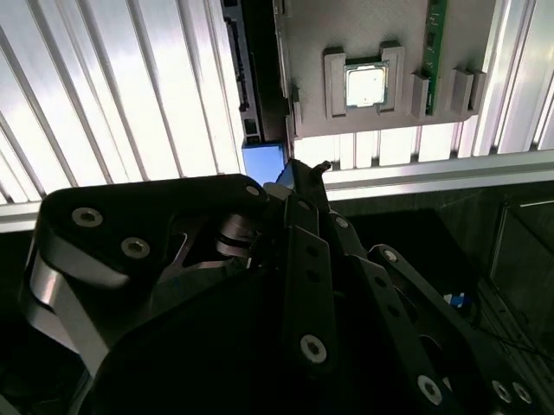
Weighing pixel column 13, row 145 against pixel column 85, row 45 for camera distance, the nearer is pixel column 85, row 45.
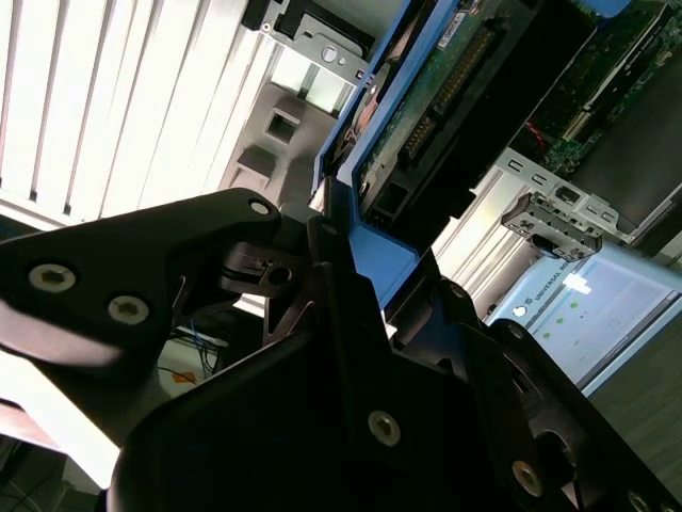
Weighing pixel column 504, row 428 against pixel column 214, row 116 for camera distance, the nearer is pixel column 504, row 428.
